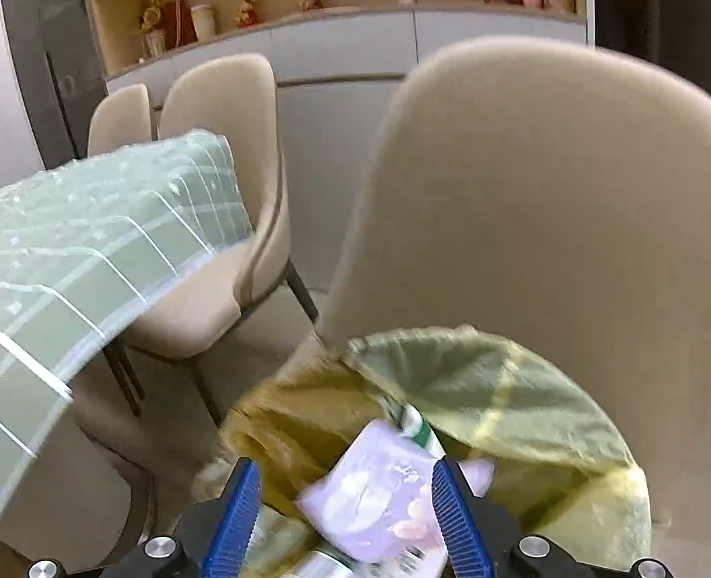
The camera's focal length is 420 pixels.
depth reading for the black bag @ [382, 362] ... Not in view
farther from viewpoint pixel [329, 512] vs the yellow bag @ [547, 422] ... The yellow bag @ [547, 422]
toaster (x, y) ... Not in the image
